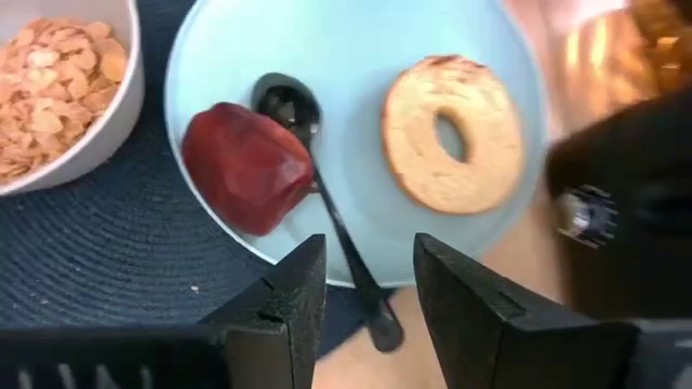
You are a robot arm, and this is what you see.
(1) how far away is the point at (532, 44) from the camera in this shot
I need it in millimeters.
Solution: 292mm
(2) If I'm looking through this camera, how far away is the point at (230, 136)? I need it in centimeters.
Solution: 18.6cm
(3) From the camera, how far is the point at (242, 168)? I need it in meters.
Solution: 0.185m
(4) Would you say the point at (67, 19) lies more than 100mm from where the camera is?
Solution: Yes
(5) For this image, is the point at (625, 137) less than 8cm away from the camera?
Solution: No
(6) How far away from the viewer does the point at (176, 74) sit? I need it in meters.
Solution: 0.236m
